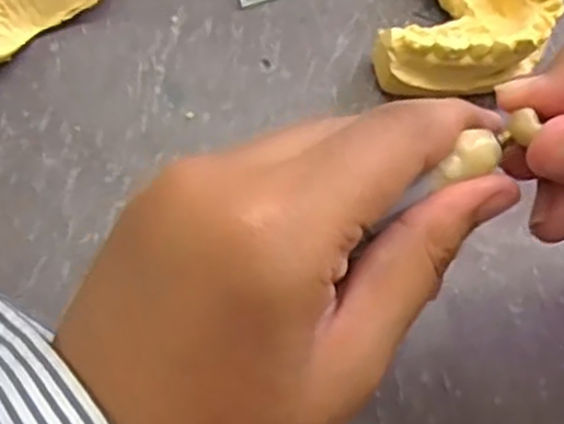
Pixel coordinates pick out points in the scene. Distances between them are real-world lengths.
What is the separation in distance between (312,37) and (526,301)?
11.6cm

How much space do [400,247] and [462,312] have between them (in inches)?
3.29

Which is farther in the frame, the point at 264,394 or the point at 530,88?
the point at 530,88

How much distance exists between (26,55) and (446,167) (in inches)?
6.38

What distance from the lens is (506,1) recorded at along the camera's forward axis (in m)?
0.283

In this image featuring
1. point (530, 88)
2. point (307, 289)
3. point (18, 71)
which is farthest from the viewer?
point (18, 71)

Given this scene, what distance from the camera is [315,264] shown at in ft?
0.489

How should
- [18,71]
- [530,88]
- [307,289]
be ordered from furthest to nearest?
1. [18,71]
2. [530,88]
3. [307,289]

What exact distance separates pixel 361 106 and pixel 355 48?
0.023 meters

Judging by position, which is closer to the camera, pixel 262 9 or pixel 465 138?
pixel 465 138

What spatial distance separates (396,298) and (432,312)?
0.081 m

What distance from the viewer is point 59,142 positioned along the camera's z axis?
0.861 feet

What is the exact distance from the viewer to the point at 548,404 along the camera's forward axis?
243 mm

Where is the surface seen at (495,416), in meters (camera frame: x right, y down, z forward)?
(0.063, 0.061, 0.240)

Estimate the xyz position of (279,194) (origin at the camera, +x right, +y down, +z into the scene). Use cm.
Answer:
(0.0, -0.3, 14.9)

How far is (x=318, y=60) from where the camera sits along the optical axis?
11.12 inches

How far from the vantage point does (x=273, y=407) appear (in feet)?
0.504

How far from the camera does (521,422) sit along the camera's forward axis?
24.0 cm

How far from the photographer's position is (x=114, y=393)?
0.518 ft

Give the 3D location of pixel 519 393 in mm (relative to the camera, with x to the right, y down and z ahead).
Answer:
(71, 55, 243)

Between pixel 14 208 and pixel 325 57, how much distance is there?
0.389 feet

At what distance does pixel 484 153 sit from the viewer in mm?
179

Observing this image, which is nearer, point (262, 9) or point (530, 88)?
point (530, 88)
